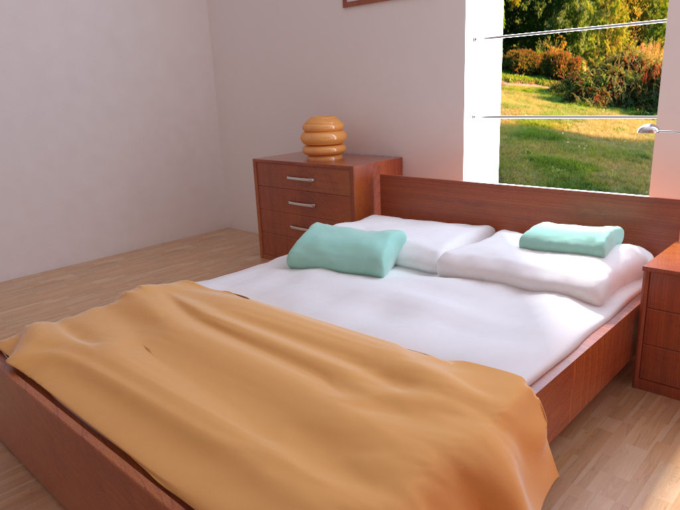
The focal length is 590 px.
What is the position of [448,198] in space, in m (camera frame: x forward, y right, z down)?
(2.84, 0.52, -0.27)

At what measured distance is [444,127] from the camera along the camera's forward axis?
305 cm

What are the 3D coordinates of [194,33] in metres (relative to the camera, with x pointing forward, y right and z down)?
(4.10, -1.02, -1.54)

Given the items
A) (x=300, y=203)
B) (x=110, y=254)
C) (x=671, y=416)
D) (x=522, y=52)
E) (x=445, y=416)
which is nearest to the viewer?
(x=445, y=416)

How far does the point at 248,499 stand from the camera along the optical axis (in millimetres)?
1039

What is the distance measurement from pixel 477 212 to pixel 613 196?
615 millimetres

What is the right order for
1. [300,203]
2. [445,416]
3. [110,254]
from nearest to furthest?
[445,416], [300,203], [110,254]

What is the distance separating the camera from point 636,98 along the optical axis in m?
4.29

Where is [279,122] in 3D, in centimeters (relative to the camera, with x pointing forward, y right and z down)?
(391, -40, -88)

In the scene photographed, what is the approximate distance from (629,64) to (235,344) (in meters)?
3.91

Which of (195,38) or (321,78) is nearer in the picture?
(321,78)

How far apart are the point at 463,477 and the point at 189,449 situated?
54 centimetres

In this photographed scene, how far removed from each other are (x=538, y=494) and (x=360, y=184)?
2.00 m

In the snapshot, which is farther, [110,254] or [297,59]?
[110,254]

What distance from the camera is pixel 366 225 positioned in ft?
8.91

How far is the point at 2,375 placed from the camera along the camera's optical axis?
1.63 meters

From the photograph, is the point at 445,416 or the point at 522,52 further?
the point at 522,52

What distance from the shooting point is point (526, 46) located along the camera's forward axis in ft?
15.1

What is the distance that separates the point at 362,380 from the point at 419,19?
2.24 meters

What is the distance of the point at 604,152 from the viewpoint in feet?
14.8

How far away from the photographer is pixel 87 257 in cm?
380

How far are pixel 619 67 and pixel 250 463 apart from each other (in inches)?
168

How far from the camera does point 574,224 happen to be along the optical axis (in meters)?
2.44
